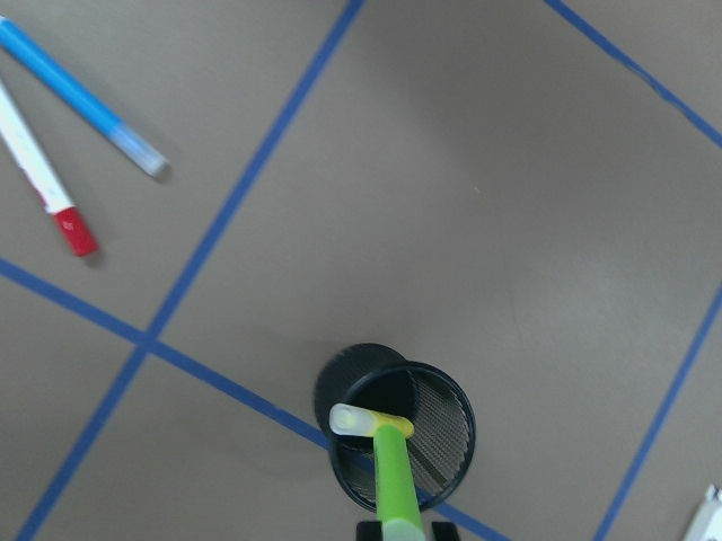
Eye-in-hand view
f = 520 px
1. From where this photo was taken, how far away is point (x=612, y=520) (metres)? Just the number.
0.442
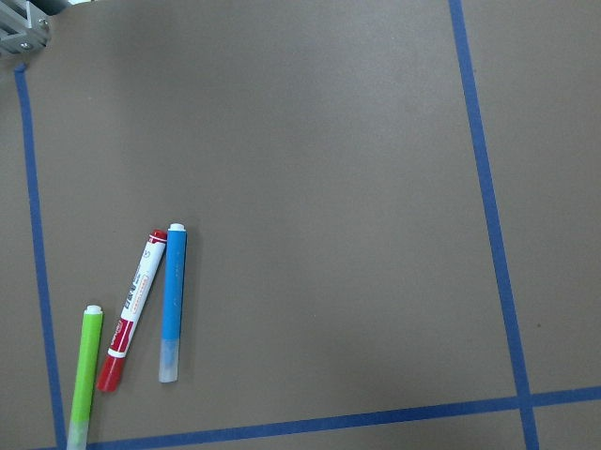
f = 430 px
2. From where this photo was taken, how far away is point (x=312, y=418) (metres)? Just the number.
0.359
